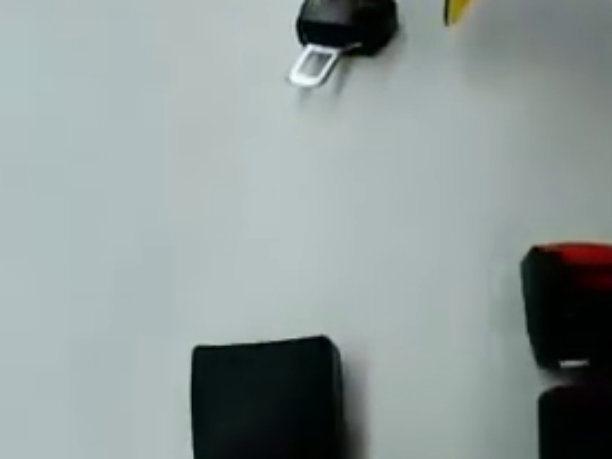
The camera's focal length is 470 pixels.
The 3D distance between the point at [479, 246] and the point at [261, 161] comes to 11.3 centimetres.
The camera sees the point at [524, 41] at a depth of 25.6 centimetres.
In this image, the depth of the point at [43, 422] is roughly 18.4 centimetres.
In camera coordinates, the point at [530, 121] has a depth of 22.2 centimetres.
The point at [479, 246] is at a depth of 19.2 centimetres.
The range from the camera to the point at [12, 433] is 18.3 centimetres.
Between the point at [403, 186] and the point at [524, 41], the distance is 14.1 centimetres.
